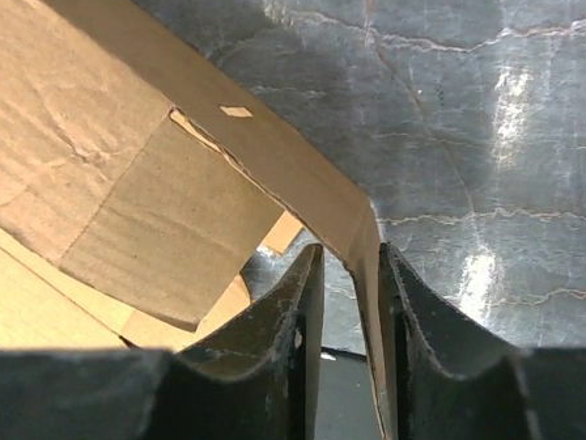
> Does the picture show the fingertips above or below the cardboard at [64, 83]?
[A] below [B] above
[A] below
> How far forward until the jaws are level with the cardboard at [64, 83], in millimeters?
14 millimeters
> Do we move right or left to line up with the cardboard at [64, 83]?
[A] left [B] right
[A] left
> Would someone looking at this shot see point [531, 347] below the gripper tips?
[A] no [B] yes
[B] yes
